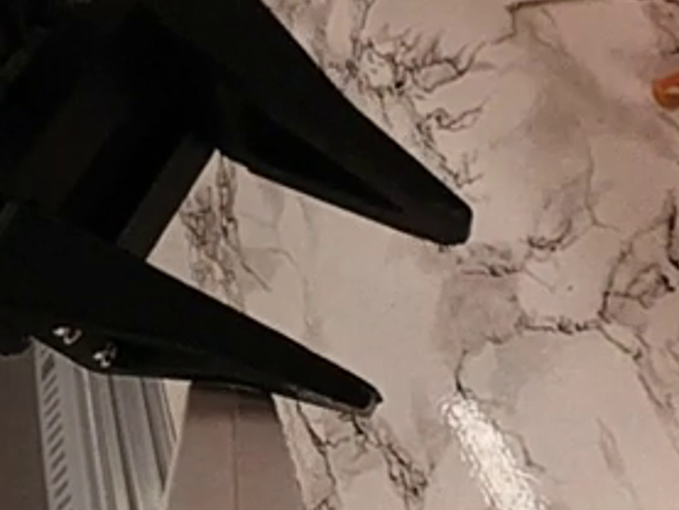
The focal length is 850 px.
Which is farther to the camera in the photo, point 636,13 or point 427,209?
point 636,13

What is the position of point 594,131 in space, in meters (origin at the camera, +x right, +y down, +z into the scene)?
(0.094, -0.043, 0.298)

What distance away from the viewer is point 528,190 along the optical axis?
31.3 cm

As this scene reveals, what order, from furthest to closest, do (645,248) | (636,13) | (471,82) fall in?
(471,82), (636,13), (645,248)

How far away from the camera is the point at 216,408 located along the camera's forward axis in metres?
0.152

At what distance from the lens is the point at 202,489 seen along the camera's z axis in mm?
112

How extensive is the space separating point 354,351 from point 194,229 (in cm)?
16.5

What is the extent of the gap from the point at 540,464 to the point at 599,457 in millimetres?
22

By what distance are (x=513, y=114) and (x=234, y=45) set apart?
19.4cm

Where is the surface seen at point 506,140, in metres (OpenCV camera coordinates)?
(0.066, -0.044, 0.329)

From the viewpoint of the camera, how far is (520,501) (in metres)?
0.269

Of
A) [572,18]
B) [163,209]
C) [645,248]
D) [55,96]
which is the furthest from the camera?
[572,18]

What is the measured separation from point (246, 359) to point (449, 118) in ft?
0.754

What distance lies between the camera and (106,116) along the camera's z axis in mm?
169

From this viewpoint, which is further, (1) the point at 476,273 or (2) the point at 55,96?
(1) the point at 476,273

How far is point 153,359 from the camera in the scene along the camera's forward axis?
179mm

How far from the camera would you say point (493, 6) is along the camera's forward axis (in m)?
0.360

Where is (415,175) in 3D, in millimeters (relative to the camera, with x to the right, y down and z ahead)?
(15, -15, 166)

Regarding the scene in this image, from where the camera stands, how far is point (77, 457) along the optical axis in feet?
1.593

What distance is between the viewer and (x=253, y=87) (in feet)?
0.528

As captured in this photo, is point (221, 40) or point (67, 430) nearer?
point (221, 40)

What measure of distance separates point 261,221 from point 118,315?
28.7 cm

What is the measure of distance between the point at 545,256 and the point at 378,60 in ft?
0.513
